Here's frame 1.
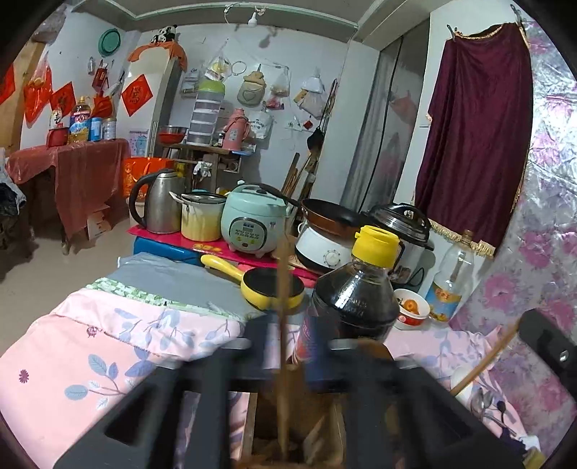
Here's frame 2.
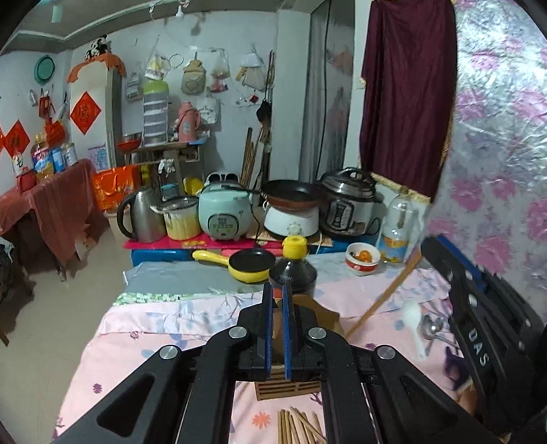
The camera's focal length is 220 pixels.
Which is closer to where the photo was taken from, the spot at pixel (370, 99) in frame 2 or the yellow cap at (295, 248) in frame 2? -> The yellow cap at (295, 248) in frame 2.
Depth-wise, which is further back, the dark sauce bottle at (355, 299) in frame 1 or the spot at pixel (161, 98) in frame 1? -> The spot at pixel (161, 98) in frame 1.
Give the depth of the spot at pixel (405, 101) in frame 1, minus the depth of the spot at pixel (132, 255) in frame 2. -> 90.3 cm.
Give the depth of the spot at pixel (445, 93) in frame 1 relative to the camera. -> Approx. 61.0 cm.
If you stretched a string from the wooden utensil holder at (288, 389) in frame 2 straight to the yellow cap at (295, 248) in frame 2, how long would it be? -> Approx. 24.0 cm.
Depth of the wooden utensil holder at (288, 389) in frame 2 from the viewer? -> Approx. 29.2 cm.
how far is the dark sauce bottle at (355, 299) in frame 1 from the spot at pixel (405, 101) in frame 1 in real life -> Approx. 244.0 cm.
